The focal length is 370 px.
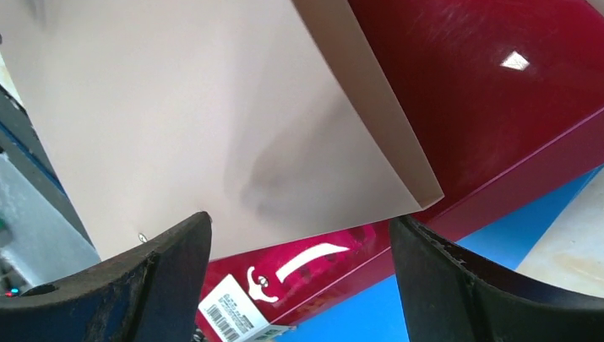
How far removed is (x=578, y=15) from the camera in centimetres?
9.7

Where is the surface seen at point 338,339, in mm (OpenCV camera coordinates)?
(25, 114, 245)

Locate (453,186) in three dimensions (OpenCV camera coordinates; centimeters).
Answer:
(5.6, 0.6, 13.4)

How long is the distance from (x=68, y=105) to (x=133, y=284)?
20.4cm

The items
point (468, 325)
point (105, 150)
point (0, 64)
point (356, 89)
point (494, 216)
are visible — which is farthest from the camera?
point (0, 64)

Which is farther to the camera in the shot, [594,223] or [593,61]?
[594,223]

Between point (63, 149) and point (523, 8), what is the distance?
0.963 feet

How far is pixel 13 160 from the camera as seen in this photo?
0.436 m

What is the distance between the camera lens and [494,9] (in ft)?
0.355

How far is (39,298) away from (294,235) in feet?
0.334

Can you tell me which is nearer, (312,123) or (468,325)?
(468,325)

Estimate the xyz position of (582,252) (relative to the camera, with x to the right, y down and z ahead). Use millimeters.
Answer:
(107, 31, 136)

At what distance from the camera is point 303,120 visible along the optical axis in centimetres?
12.9

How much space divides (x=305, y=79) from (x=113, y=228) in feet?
0.717

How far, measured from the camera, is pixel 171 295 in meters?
0.106

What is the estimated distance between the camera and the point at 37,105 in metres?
0.271

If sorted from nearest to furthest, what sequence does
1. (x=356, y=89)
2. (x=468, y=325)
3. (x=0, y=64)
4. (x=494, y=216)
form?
(x=468, y=325) → (x=356, y=89) → (x=494, y=216) → (x=0, y=64)

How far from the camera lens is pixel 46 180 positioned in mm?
408

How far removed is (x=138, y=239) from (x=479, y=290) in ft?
0.766

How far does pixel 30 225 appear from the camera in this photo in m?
0.539

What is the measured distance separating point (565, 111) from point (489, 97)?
2.1cm

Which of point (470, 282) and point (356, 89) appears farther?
point (356, 89)

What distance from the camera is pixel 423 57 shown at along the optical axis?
126 mm
